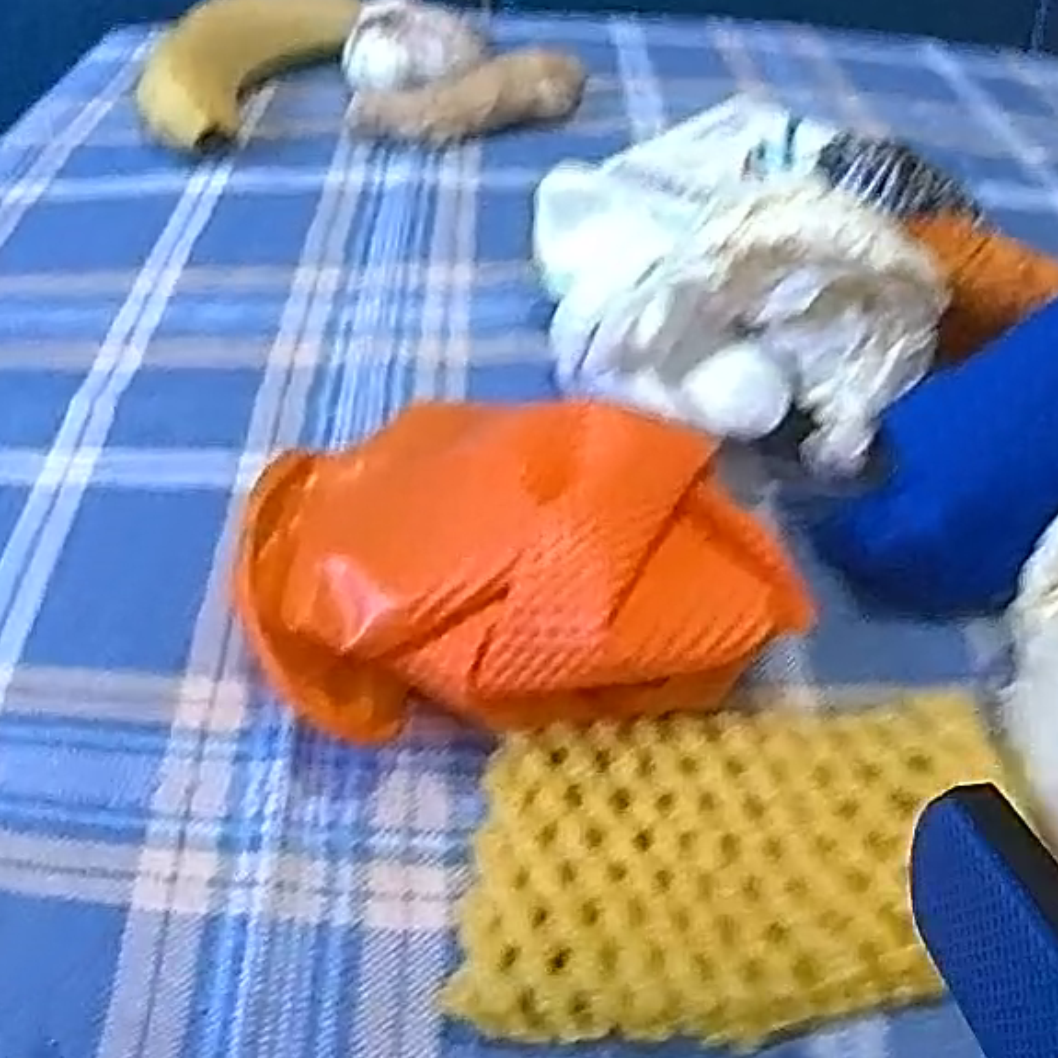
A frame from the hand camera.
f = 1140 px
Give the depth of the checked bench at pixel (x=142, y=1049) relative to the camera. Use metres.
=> The checked bench at pixel (x=142, y=1049) sits about 0.151 metres away.
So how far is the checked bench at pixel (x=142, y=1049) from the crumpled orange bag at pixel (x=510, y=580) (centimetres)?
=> It's about 9.3 centimetres.
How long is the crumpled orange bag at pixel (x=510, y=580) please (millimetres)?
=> I'd guess 95 millimetres.
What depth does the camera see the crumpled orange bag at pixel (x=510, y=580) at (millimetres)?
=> It's 173 millimetres away.
